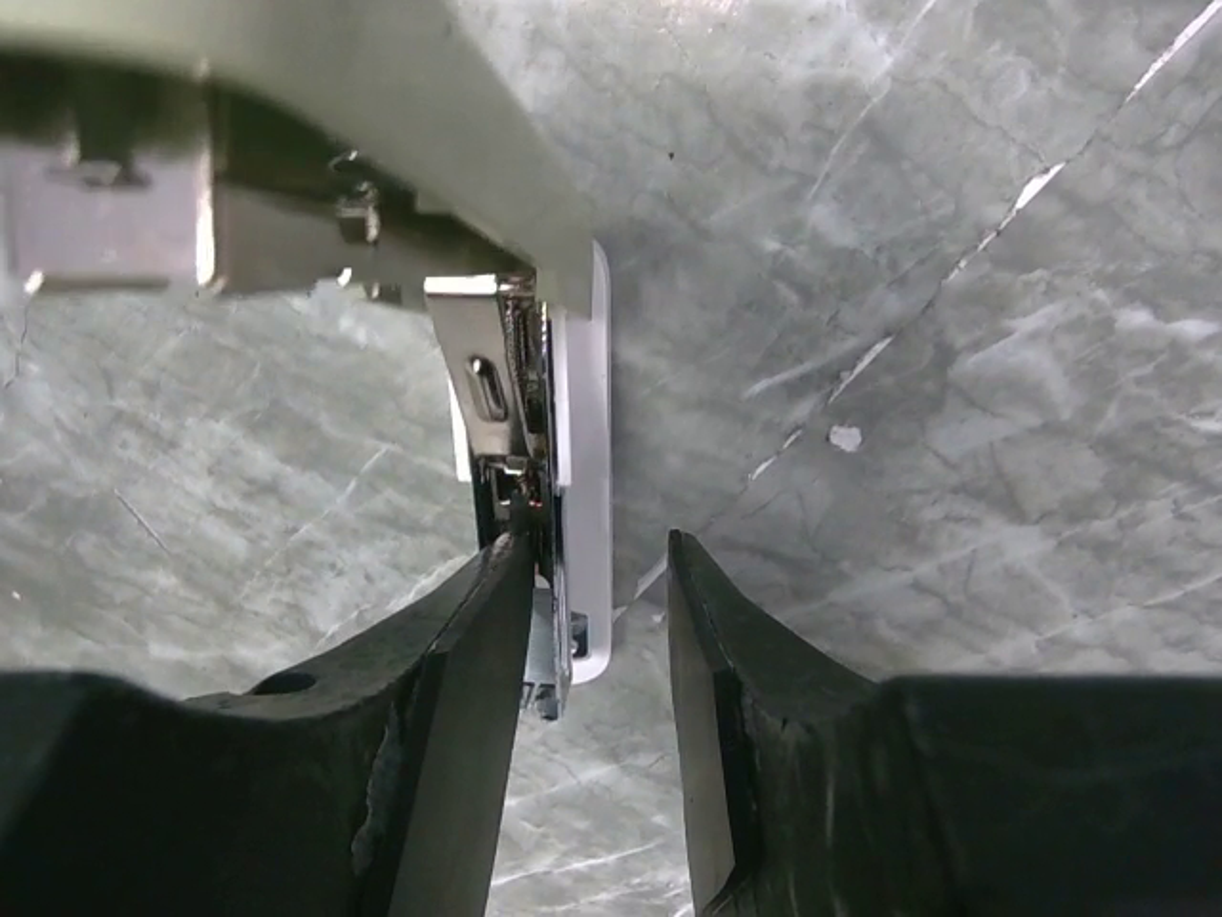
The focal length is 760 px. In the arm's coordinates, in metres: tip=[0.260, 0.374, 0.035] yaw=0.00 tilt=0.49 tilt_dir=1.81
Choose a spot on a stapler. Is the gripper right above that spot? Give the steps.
Stapler: pixel (585, 430)
Where the gripper would land: (605, 527)
Gap right in the image ≈ -0.003 m
Gap up in the image ≈ 0.023 m
Image right, in the arm's axes = (cos(yaw), sin(yaw)) = (cos(0.00), sin(0.00)) = (1.000, 0.000)
Image up, in the arm's axes = (-sin(yaw), cos(yaw)) = (0.000, 1.000)
Move = gap right × image right + gap up × image up = -0.003 × (1.000, 0.000) + 0.023 × (0.000, 1.000) = (-0.003, 0.023) m
New position = tip + move = (0.260, 0.374) + (-0.003, 0.023) = (0.257, 0.397) m
Distance to move = √((-0.003)² + 0.023²) = 0.023 m
Lined up (within 0.02 m)? 0.023 ≥ 0.02, so no
